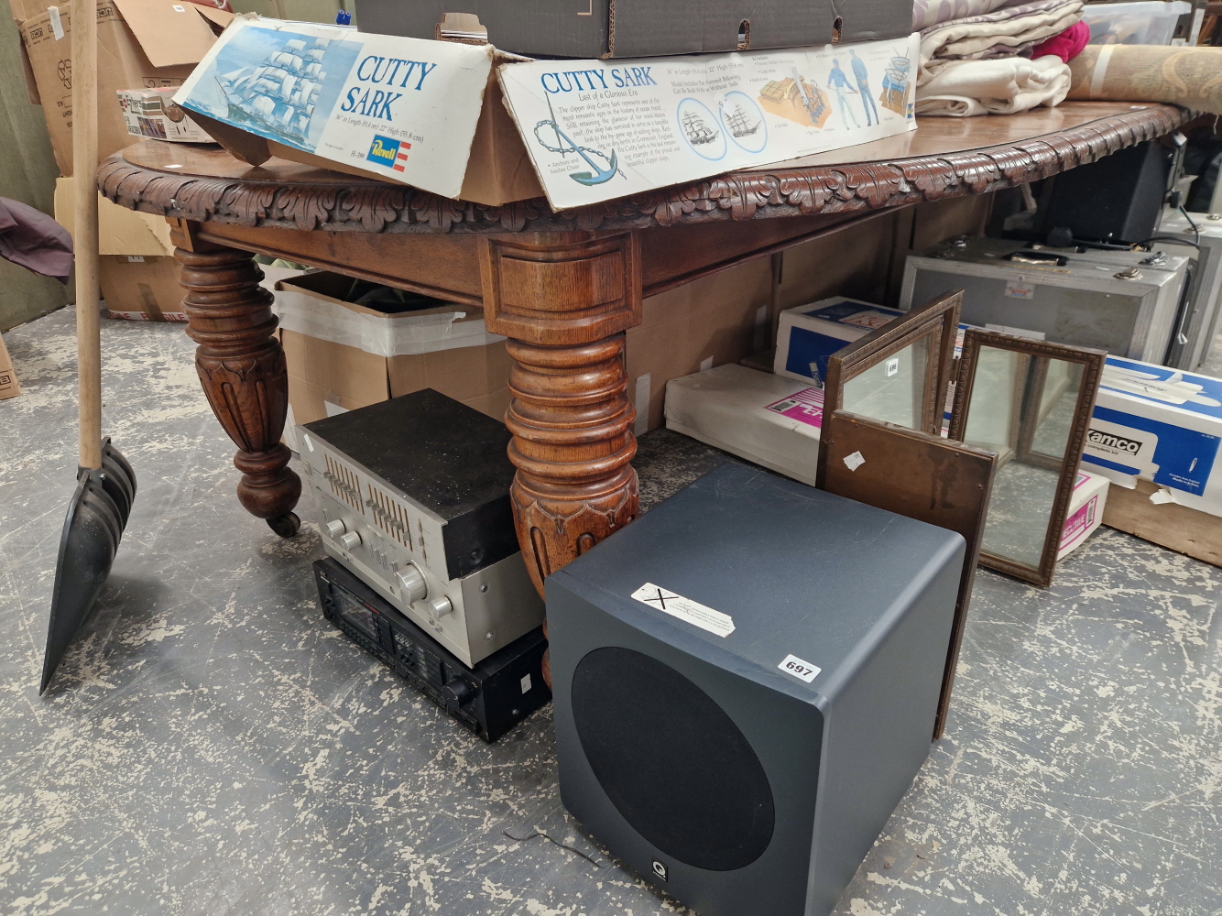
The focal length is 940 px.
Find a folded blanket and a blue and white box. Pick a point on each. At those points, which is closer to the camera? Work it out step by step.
Folded blanket: at (994, 87), depth ~ 120.3 cm
Blue and white box: at (823, 333), depth ~ 154.5 cm
Comparison: 120.3 < 154.5
Closer to the camera: folded blanket
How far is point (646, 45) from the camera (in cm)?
74.9
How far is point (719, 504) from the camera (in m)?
0.909
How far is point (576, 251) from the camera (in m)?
0.778
